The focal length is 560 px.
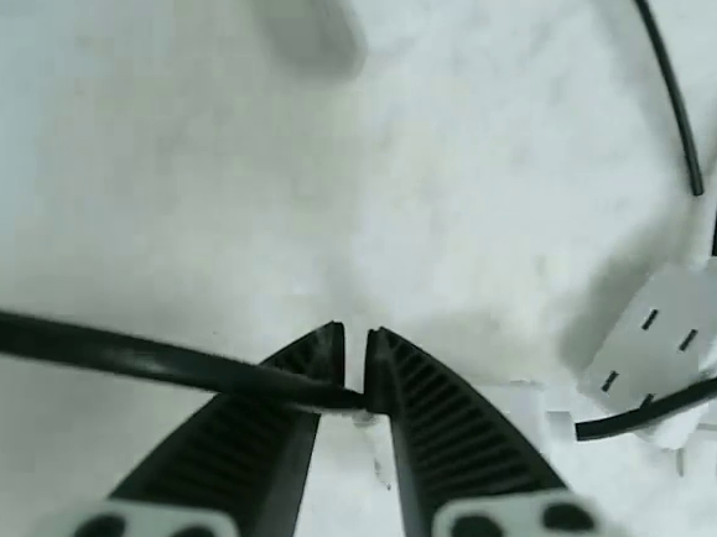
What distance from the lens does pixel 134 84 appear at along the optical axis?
0.182m

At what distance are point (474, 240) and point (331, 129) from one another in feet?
0.196

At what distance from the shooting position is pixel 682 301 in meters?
0.172

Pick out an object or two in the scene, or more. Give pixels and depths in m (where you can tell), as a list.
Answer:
- cable (125,355)
- socket (655,334): 0.174 m

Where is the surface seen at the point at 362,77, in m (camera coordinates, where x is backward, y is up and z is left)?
(-0.182, 0.062, -0.001)

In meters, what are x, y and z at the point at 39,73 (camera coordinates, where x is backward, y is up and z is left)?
(-0.181, 0.062, 0.102)

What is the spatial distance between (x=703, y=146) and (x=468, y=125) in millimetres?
75

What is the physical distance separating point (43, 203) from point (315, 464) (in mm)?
123

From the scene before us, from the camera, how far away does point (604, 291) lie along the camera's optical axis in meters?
0.186

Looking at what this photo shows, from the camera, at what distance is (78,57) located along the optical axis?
0.181 meters

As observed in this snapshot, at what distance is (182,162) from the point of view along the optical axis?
184 mm

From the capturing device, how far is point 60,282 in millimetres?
185

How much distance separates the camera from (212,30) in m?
0.182

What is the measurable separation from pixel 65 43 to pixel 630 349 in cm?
20.5

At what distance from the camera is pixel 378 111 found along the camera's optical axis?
0.601ft
